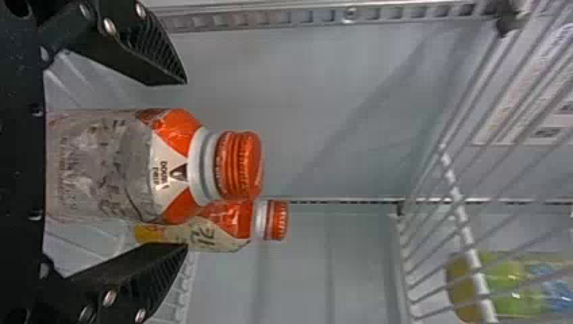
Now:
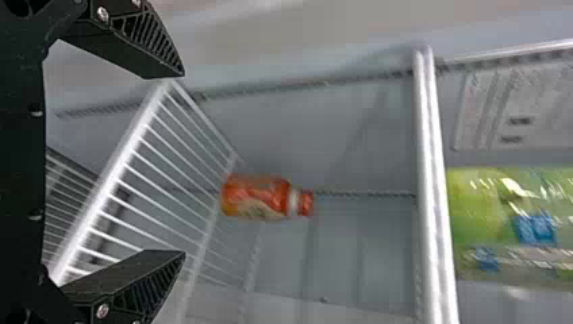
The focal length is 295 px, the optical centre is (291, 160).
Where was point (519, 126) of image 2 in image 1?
[570, 114]
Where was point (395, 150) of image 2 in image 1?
[399, 144]
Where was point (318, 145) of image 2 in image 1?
[293, 132]
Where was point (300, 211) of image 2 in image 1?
[269, 231]
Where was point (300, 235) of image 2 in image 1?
[250, 260]
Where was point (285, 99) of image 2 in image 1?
[262, 47]
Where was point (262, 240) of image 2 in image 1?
[195, 271]
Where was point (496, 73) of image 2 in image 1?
out of view
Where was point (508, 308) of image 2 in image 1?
out of view
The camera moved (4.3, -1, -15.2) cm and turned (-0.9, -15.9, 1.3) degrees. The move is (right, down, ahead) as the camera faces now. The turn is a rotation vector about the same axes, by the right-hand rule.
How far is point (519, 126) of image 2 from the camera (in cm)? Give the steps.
Same point in image 1: (570, 114)
Lens distortion: small
With the camera's turn undone = (570, 114) rotated by (0.9, 15.9, -1.3) degrees = (788, 78)
Disparity in x = 788 − 519 = 269 px
Pixels from centre = 788 − 291 = 497 px
Depth = (focal length × move right − pixels from centre × move ahead) ÷ disparity = (295 × 4.3 − 497 × (-15.2)) ÷ 269 = (1268.5 − (-7554.4)) ÷ 269 = 8822.9 ÷ 269 = 32.8 cm
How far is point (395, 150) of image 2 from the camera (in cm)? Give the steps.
Same point in image 1: (399, 144)
Lens distortion: small
With the camera's turn undone = (399, 144) rotated by (0.9, 15.9, -1.3) degrees = (505, 132)
Disparity in x = 505 − 395 = 110 px
Pixels from centre = 505 − 291 = 214 px
Depth = (focal length × move right − pixels from centre × move ahead) ÷ disparity = (295 × 4.3 − 214 × (-15.2)) ÷ 110 = (1268.5 − (-3252.8)) ÷ 110 = 4521.3 ÷ 110 = 41.1 cm
